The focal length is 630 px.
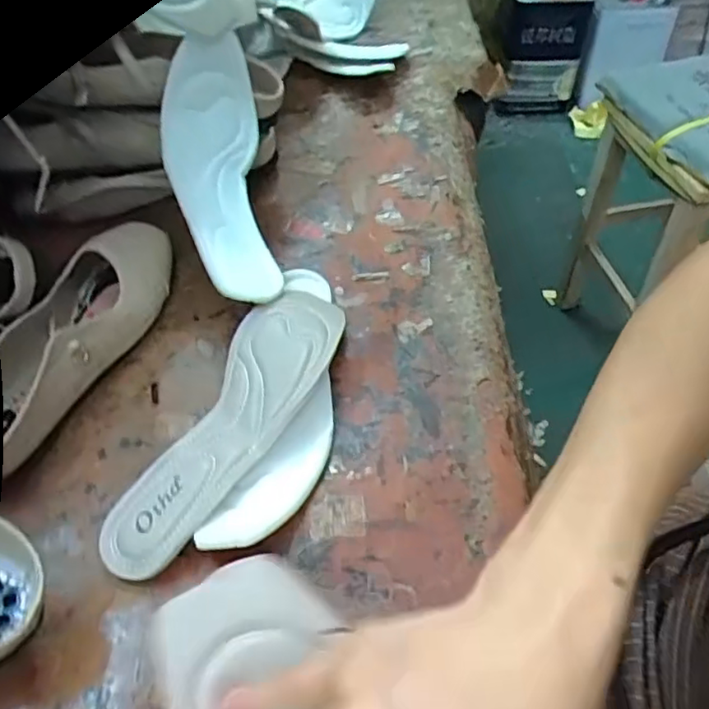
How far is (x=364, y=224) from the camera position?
574mm

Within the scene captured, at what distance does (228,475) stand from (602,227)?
1127mm

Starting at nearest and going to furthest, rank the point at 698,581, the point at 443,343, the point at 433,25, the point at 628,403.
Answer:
1. the point at 628,403
2. the point at 698,581
3. the point at 443,343
4. the point at 433,25

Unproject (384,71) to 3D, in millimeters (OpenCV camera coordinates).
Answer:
(34, -323, 716)

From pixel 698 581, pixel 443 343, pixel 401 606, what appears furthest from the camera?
pixel 443 343

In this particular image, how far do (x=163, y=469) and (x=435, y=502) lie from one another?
0.168 meters

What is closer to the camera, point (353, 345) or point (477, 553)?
point (477, 553)

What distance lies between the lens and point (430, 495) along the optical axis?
38.6 cm

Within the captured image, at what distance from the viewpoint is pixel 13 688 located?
0.320 metres

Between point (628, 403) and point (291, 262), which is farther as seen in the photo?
point (291, 262)

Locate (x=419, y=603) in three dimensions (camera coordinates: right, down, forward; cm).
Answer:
(3.6, 13.7, 34.5)

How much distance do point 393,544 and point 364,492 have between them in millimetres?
37

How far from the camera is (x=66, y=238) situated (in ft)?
1.945

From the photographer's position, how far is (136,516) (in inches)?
14.38

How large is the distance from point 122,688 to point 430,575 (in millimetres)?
170

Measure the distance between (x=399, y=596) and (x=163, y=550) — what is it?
0.135 meters

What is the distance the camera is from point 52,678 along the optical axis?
32.3cm

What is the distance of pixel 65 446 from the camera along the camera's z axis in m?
0.425

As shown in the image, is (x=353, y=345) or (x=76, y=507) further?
(x=353, y=345)

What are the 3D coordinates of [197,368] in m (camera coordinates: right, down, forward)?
(-0.116, 0.011, 0.466)

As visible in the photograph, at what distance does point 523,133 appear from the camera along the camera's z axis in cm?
197.9

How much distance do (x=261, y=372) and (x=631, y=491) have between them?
25.3cm

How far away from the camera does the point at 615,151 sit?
45.64 inches
